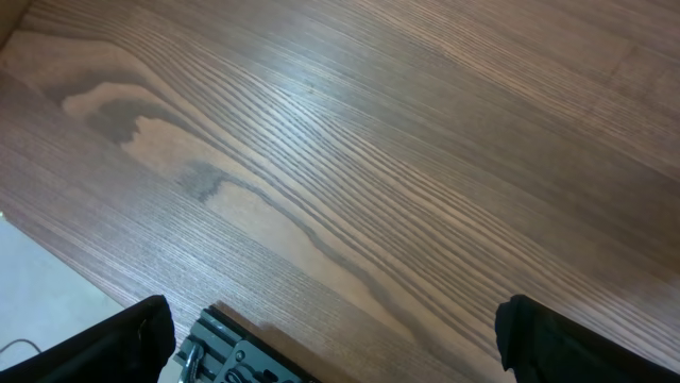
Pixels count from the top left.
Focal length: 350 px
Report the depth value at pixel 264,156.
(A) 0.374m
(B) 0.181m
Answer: (A)
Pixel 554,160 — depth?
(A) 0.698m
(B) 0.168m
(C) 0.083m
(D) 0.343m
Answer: (D)
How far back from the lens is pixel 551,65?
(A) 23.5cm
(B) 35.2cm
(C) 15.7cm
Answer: (B)
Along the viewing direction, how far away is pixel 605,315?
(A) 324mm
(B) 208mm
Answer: (A)
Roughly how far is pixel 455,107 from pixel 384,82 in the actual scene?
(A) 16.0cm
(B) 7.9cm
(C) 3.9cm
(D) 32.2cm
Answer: (B)
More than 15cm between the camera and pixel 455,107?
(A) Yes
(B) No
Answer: (A)
